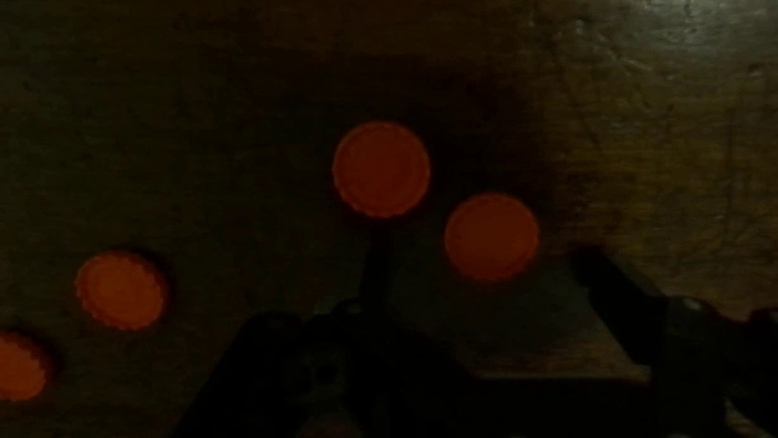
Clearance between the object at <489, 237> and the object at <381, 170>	1.2 cm
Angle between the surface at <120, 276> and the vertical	88°
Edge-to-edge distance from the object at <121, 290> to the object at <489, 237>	10.3 cm
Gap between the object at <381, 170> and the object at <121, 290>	7.6 cm
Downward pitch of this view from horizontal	65°
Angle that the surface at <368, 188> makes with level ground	4°
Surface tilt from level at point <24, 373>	3°
